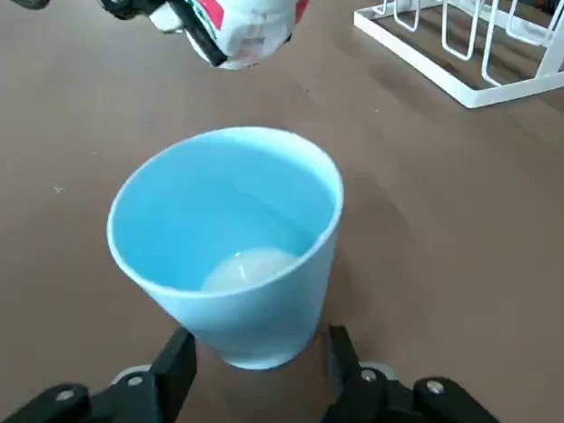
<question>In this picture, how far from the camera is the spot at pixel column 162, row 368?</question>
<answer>4.5 in.</answer>
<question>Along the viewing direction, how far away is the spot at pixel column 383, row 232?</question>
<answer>8.0 in.</answer>
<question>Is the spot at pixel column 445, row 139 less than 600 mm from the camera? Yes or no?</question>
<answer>Yes.</answer>
